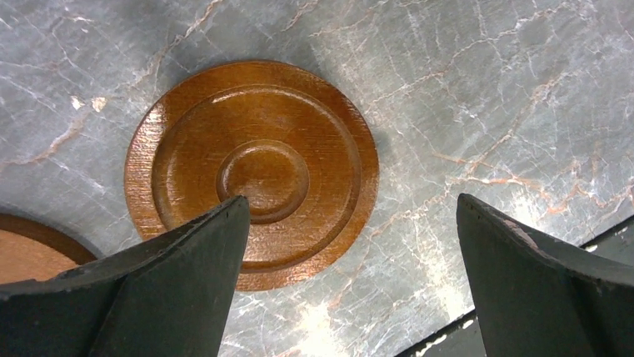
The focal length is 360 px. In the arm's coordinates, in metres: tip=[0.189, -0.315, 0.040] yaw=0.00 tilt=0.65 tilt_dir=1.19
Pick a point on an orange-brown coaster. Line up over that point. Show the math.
Orange-brown coaster: pixel (39, 253)
Going straight down, the gripper lands at: (337, 183)
Gap right in the image ≈ -0.123 m
Gap up in the image ≈ -0.016 m
Image right, in the arm's axes = (cos(yaw), sin(yaw)) = (cos(0.00), sin(0.00)) = (1.000, 0.000)
Image up, in the arm's axes = (-sin(yaw), cos(yaw)) = (0.000, 1.000)
Move = gap right × image right + gap up × image up = -0.123 × (1.000, 0.000) + (-0.016) × (0.000, 1.000) = (-0.123, -0.016) m
Target = tip + move = (0.189, -0.315) + (-0.123, -0.016) = (0.066, -0.331) m
Distance to move = √((-0.123)² + (-0.016)²) = 0.124 m
Already lined up (within 0.02 m)? 0.124 ≥ 0.02, so no
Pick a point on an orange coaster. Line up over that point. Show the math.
Orange coaster: pixel (252, 132)
Going straight down, the gripper lands at: (337, 183)
Gap right in the image ≈ -0.036 m
Gap up in the image ≈ 0.027 m
Image right, in the arm's axes = (cos(yaw), sin(yaw)) = (cos(0.00), sin(0.00)) = (1.000, 0.000)
Image up, in the arm's axes = (-sin(yaw), cos(yaw)) = (0.000, 1.000)
Move = gap right × image right + gap up × image up = -0.036 × (1.000, 0.000) + 0.027 × (0.000, 1.000) = (-0.036, 0.027) m
Target = tip + move = (0.189, -0.315) + (-0.036, 0.027) = (0.153, -0.288) m
Distance to move = √((-0.036)² + 0.027²) = 0.045 m
Already lined up (within 0.02 m)? 0.045 ≥ 0.02, so no
